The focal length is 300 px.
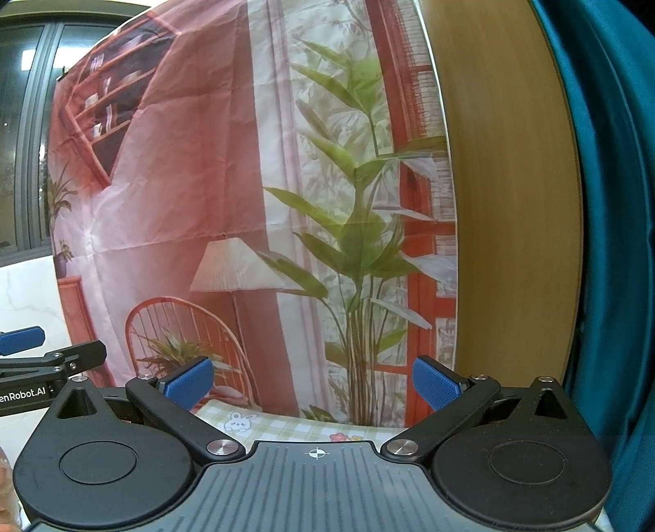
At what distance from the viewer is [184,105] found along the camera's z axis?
1.940 feet

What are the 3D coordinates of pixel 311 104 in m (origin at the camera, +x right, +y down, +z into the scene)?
(-0.005, -0.373, 0.551)

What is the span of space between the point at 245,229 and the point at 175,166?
243 mm

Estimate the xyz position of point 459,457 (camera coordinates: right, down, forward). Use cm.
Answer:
(3.0, 3.5, 5.0)

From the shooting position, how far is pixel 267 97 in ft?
1.843

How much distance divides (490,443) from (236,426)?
2.506 ft

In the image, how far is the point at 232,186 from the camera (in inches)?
24.57

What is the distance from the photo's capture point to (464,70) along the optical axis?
0.491m

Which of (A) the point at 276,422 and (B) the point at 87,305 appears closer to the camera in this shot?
(A) the point at 276,422

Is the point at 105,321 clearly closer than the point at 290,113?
No

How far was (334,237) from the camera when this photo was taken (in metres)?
0.616

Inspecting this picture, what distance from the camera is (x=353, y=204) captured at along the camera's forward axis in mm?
590

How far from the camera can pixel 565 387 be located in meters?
0.535

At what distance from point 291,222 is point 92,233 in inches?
24.35

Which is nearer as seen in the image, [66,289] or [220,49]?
[220,49]

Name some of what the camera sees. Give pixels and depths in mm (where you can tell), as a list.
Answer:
- wooden panel [508, 205]: 537 mm
- teal curtain [614, 246]
- pale green checked cloth [287, 428]: 699 mm

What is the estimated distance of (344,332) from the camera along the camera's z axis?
2.196ft

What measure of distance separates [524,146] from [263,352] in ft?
2.563
